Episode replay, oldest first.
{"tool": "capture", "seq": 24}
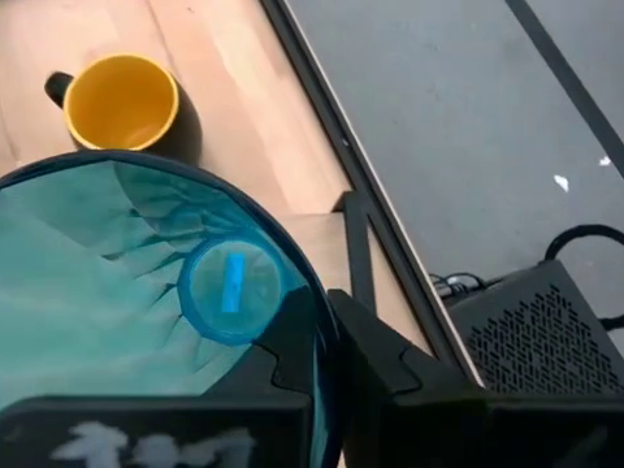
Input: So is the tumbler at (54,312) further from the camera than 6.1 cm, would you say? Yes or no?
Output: yes
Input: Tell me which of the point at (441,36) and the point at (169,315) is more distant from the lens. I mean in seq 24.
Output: the point at (441,36)
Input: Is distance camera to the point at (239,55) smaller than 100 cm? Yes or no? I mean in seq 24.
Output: yes
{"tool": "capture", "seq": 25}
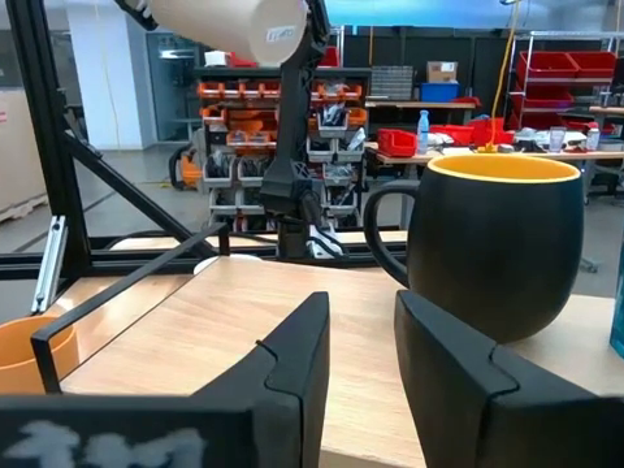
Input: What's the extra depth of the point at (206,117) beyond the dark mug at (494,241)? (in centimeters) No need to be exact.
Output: about 202 cm
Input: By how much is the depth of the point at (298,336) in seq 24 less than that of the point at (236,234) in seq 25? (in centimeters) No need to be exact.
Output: 82 cm
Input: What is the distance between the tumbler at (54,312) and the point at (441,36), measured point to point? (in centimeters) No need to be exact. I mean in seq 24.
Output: about 160 cm
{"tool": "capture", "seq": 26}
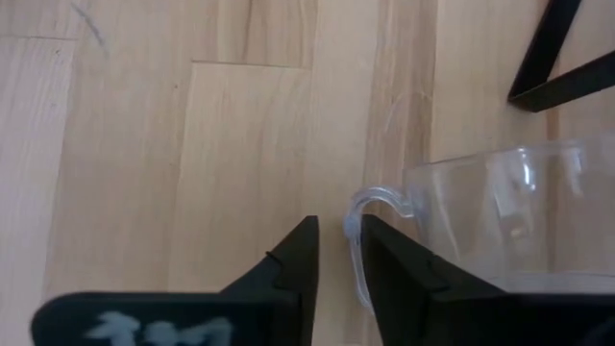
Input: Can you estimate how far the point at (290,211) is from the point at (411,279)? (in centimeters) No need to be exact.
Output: about 6 cm
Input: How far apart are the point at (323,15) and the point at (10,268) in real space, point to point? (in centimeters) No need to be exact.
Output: about 15 cm
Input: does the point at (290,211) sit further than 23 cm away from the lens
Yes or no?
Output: no
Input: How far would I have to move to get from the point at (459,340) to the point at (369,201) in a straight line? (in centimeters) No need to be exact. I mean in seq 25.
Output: about 23 cm
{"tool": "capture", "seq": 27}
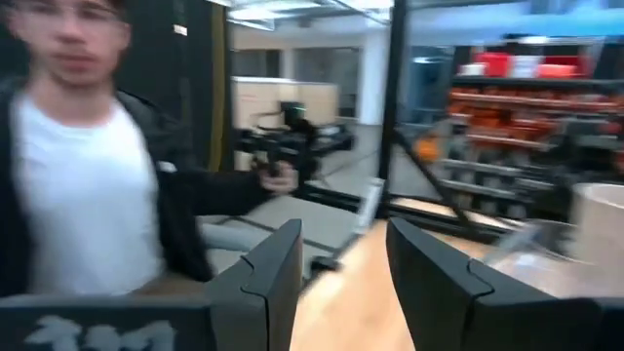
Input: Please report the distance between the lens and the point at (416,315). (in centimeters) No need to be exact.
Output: about 8 cm
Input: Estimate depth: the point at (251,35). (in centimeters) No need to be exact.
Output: about 520 cm
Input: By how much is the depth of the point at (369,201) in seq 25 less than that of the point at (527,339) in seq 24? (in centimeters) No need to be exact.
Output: 37 cm
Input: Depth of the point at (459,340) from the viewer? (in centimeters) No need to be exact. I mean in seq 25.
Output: about 7 cm
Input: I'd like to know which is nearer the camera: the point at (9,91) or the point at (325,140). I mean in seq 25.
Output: the point at (325,140)
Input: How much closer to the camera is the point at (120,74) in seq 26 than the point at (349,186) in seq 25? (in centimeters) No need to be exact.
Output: 219 cm
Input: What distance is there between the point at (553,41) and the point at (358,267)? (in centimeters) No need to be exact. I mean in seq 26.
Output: about 11 cm
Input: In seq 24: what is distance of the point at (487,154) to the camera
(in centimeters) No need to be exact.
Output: about 136 cm
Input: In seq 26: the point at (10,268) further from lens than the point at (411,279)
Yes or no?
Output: yes
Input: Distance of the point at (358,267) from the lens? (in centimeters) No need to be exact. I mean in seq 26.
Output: about 11 cm
